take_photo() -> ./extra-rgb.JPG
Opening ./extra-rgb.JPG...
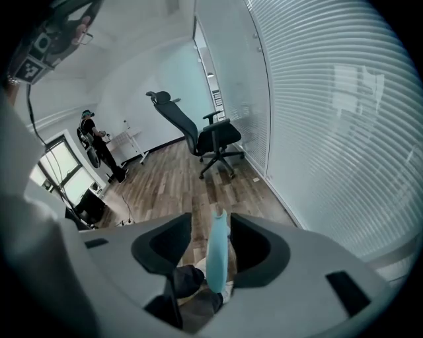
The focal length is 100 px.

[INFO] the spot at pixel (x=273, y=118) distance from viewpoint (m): 0.58
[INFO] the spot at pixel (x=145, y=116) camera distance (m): 2.05
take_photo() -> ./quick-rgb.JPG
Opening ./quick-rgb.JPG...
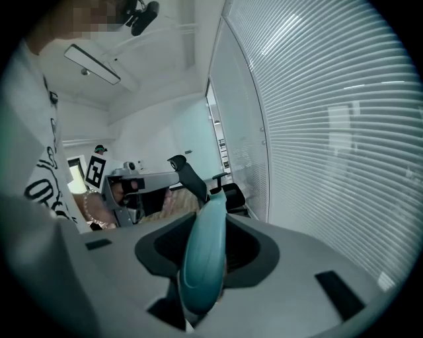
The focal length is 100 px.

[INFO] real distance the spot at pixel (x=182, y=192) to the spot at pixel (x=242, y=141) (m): 2.21
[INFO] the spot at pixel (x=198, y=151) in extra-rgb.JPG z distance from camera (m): 1.06
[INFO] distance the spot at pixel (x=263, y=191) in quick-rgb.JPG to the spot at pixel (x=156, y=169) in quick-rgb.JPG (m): 2.68
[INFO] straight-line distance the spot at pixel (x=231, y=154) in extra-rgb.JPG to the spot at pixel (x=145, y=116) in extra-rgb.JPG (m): 2.35
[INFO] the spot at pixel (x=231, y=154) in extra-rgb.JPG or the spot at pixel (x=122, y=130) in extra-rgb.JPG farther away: spot at pixel (x=122, y=130) in extra-rgb.JPG
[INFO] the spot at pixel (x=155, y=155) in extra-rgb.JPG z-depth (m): 2.33
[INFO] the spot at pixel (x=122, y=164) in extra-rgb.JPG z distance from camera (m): 2.49
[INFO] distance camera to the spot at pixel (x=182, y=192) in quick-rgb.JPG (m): 2.66
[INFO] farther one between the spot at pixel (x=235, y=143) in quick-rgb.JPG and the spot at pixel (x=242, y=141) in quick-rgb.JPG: spot at pixel (x=235, y=143) in quick-rgb.JPG
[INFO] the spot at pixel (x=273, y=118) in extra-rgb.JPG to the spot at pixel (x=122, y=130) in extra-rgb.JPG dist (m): 3.29
